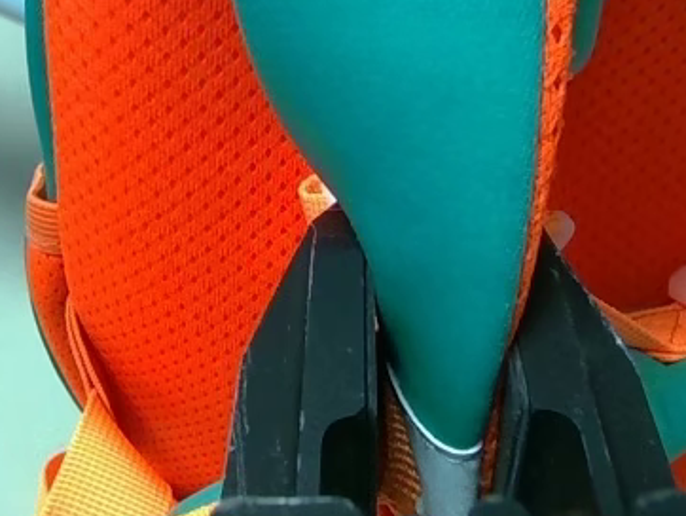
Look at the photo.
please estimate depth for the spot at <266, 355>
a) 17.7 centimetres
b) 75.3 centimetres
c) 8.6 centimetres
d) 36.5 centimetres
Answer: c
Is the spot at <205, 427> nearer to the point the photo was taken from than the spot at <285, 69>?
a) Yes
b) No
Answer: b
What is the distance between the camera and the spot at <235, 219>?
a) 30.5 centimetres
b) 14.1 centimetres
c) 20.7 centimetres
Answer: b
How far does the spot at <235, 219> sit from the spot at <497, 232>?
a) 2.0 centimetres
b) 6.9 centimetres
c) 1.0 centimetres
d) 3.7 centimetres
Answer: b
From the camera, how far is the spot at <508, 14>?
a) 3.6 centimetres
b) 7.4 centimetres
Answer: b
